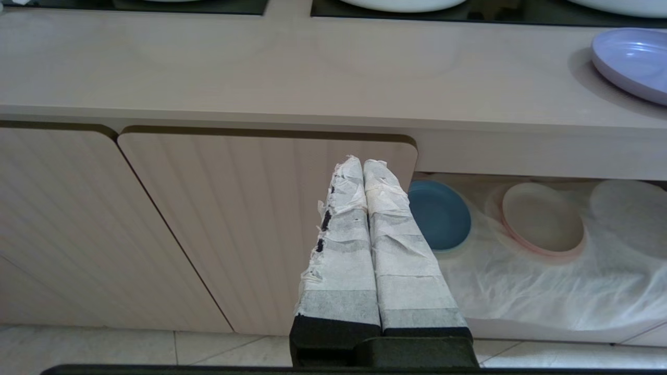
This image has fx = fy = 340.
Q: distance between the cabinet door at <260, 224> and the surface at <352, 19>? Use millimeters. Format: JSON
=> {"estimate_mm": 392}
Q: distance between the surface at <53, 189> and the surface at <342, 104>? Use millimeters. Format: JSON
=> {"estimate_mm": 490}
Q: distance between the surface at <496, 222> and the surface at <195, 179>? Use millimeters. Format: JSON
=> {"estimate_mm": 685}
Q: distance between the surface at <590, 195> and the surface at <210, 161>? Use millimeters. Format: JSON
=> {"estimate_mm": 935}
please estimate depth for the cabinet door at <260, 224>
Use millimeters. Format: JSON
=> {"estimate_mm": 595}
camera to the surface at <590, 195> distance pls
Use millimeters. Format: JSON
=> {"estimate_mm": 877}
What's the camera's distance to the surface at <496, 222>? Use millimeters. Format: JSON
=> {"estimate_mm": 819}
